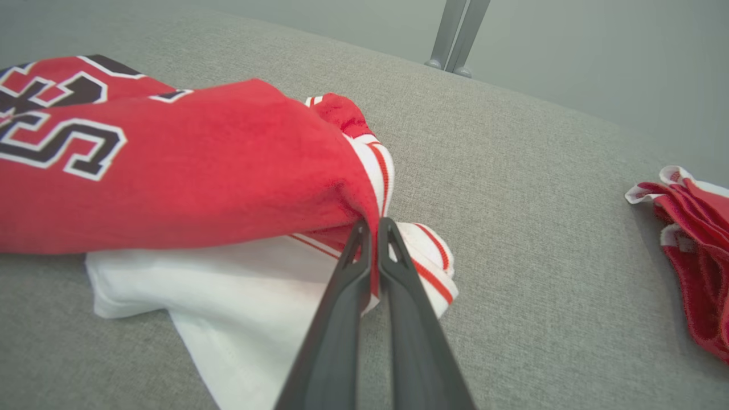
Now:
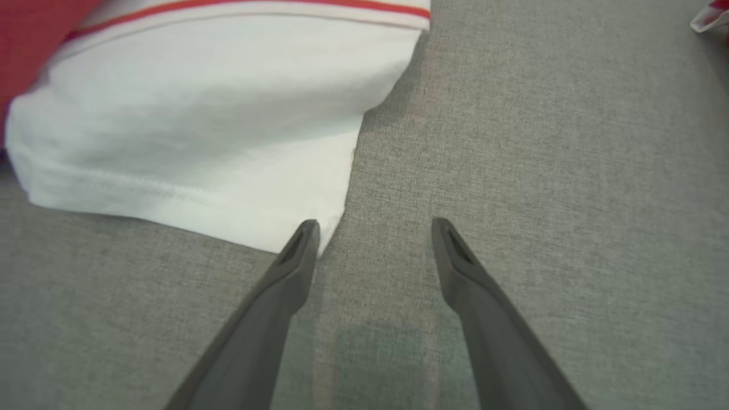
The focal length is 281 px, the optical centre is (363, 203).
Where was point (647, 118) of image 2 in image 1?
[585, 275]
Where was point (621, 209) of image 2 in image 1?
[561, 352]
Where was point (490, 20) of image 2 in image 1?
[471, 182]
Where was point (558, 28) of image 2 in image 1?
[521, 193]
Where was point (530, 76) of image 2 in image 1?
[497, 232]
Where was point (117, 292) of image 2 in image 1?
[152, 379]
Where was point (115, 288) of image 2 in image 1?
[152, 375]
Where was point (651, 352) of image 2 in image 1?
out of view
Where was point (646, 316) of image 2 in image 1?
out of view
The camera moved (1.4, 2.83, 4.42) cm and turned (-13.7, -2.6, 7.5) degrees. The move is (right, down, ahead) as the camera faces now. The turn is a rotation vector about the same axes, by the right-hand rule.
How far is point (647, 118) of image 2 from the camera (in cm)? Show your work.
Match in image 1: (585, 275)
Lens distortion: too large to triangulate
Depth by eye: about 13.8 cm
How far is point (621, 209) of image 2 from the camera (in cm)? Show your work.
Match in image 1: (561, 352)
Lens distortion: too large to triangulate
Depth by eye: about 12.1 cm
